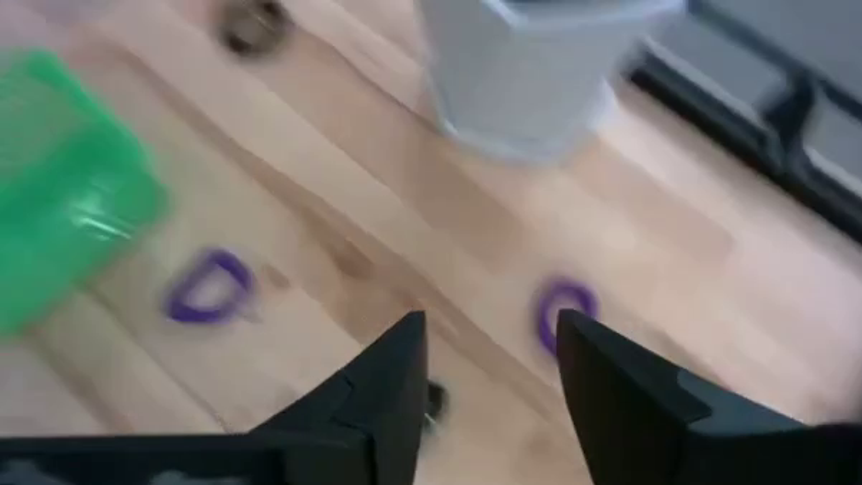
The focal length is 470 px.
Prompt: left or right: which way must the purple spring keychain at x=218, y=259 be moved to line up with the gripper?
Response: Right.

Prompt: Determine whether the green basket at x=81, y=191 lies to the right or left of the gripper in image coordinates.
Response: Left.

